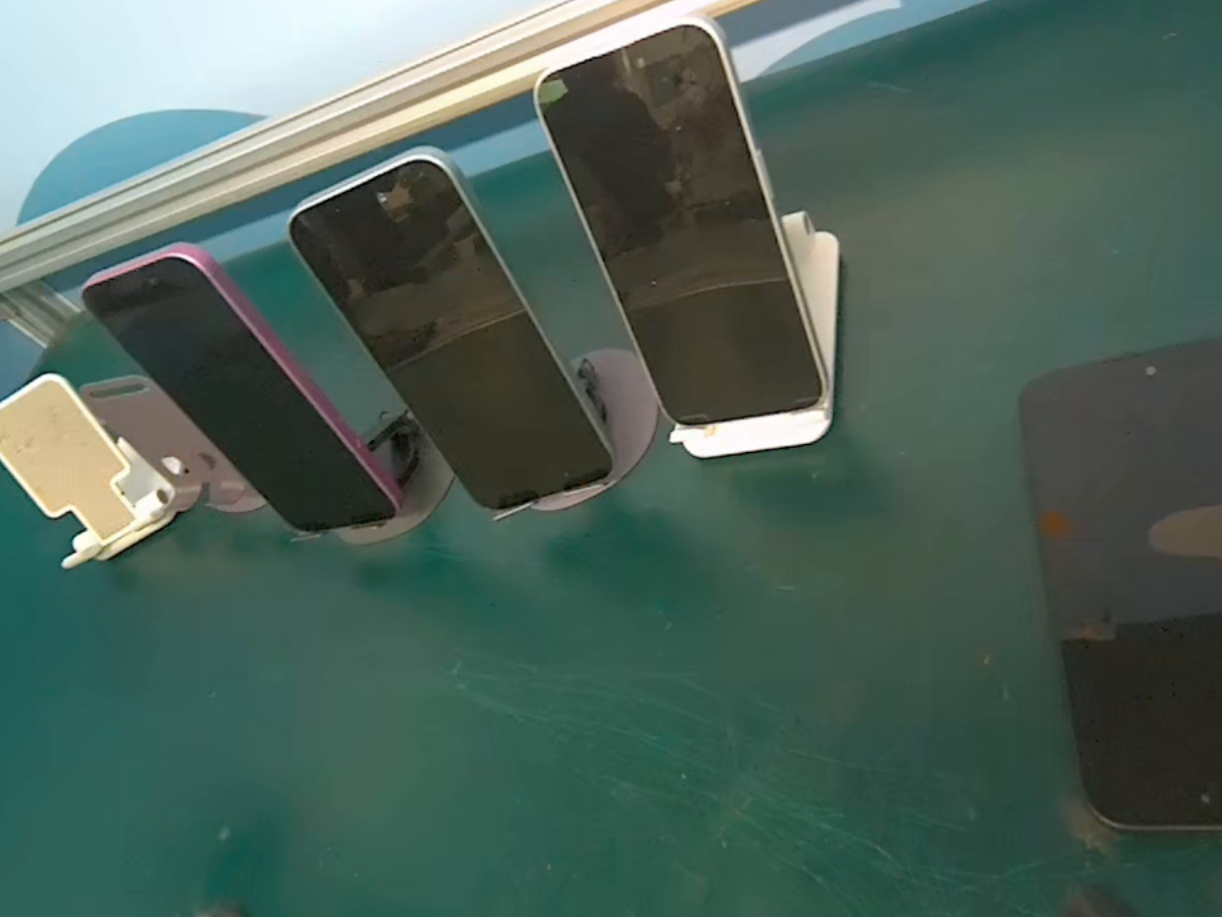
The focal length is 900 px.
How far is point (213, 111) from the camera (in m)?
0.632
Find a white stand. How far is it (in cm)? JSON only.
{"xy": [77, 469], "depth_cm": 53.0}
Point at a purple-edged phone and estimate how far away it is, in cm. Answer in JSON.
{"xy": [167, 303], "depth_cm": 35.2}
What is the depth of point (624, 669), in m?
0.351
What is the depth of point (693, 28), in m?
0.285
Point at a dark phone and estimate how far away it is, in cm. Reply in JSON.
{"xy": [1214, 713], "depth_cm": 25.1}
